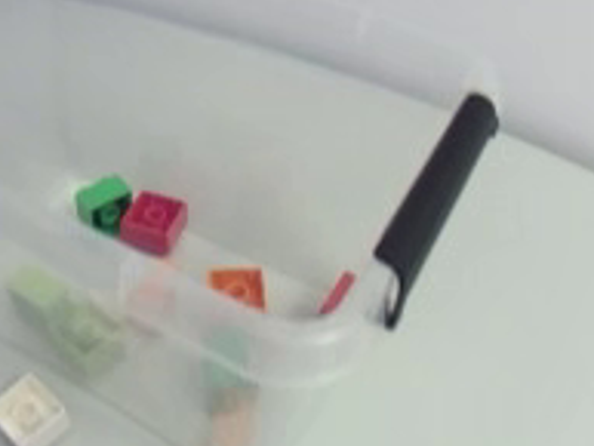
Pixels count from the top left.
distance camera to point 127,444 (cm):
35
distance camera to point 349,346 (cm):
20
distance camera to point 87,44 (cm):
40
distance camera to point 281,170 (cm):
39
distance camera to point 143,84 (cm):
40
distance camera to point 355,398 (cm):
38
